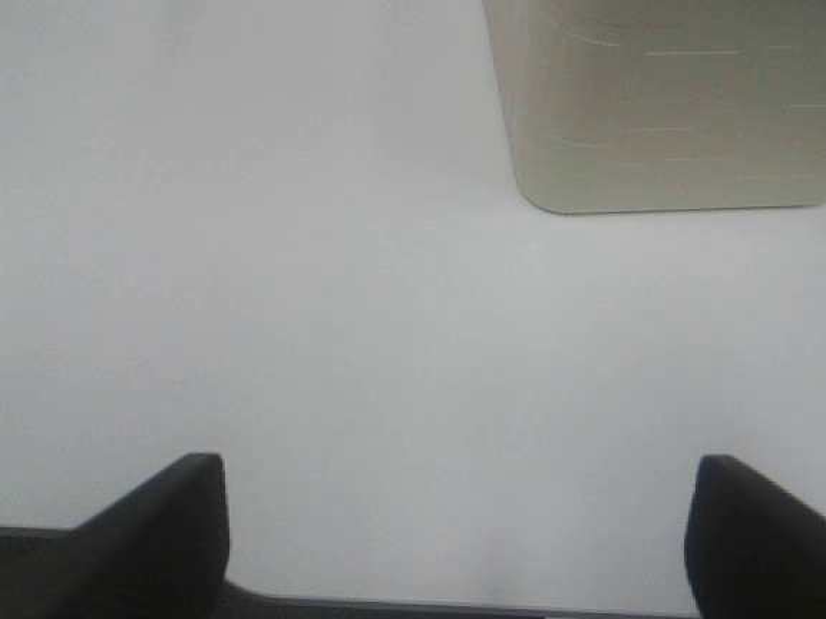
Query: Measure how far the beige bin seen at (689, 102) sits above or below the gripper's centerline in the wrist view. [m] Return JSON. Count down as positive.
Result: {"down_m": -0.045}
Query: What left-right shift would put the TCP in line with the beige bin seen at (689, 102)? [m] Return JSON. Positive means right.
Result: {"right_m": 0.122}
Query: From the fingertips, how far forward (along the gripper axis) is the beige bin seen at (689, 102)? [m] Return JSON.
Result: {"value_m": 0.277}
